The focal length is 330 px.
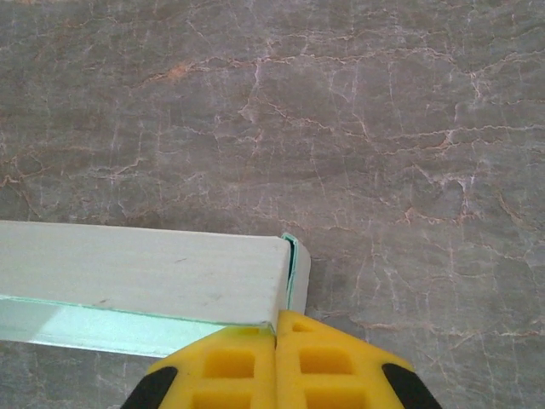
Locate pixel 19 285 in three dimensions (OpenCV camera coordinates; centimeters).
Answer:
(-7.0, 2.3, 9.0)

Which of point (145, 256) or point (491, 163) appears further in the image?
point (491, 163)

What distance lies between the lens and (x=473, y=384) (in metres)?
0.181

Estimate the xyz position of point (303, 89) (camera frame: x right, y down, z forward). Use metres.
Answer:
(0.019, -0.078, 0.232)

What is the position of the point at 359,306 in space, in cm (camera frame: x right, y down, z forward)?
(5.0, 6.2, 19.7)

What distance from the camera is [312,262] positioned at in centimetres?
20.7

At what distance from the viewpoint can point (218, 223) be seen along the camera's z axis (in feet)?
0.722

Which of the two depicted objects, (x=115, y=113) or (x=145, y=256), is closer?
(x=145, y=256)

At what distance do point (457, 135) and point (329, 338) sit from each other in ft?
0.613

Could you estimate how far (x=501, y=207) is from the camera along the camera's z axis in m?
0.198

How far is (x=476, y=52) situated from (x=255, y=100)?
5.99 inches

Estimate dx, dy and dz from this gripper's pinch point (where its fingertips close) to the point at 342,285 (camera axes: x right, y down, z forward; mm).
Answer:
(40, 16, 108)

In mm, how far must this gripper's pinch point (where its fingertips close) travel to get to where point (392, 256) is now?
128

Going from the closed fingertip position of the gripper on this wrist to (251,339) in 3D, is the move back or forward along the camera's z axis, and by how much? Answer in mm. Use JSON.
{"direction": "back", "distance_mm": 18}

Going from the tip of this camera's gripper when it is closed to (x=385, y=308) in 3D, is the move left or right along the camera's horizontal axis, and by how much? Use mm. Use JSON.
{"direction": "right", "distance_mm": 64}

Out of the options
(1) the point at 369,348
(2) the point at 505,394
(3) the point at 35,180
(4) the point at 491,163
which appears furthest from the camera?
(3) the point at 35,180

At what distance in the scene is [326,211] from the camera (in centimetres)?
21.2

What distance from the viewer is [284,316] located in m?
0.086

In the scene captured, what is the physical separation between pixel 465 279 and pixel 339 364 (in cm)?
15.4

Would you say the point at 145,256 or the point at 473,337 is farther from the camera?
the point at 473,337

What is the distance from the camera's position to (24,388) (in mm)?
214

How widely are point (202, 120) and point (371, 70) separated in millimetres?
123

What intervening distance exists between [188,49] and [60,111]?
110 mm

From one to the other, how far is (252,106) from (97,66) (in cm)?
13.3

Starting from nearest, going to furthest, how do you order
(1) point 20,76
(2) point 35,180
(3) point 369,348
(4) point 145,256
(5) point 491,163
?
1. (3) point 369,348
2. (4) point 145,256
3. (5) point 491,163
4. (2) point 35,180
5. (1) point 20,76

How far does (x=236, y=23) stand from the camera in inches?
9.91

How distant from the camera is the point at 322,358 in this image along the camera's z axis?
0.073m
